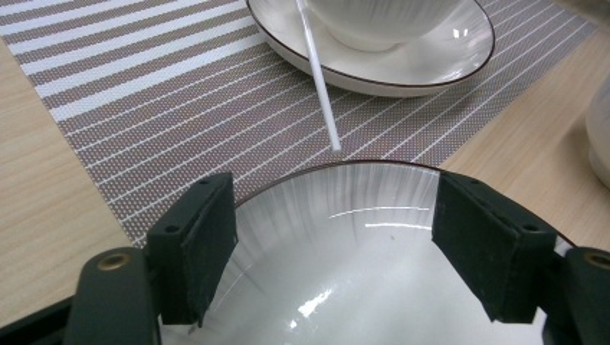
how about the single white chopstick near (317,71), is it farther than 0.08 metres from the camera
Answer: yep
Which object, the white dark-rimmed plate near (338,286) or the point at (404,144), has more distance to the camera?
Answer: the point at (404,144)
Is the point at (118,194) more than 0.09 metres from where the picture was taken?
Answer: yep
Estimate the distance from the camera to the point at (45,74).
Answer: approximately 0.189 metres
